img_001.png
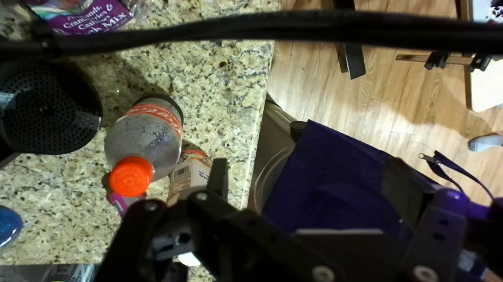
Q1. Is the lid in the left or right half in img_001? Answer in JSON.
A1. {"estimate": "left"}

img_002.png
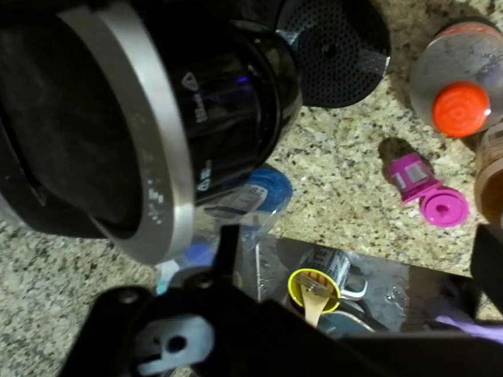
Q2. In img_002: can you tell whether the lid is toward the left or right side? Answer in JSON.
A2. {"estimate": "right"}

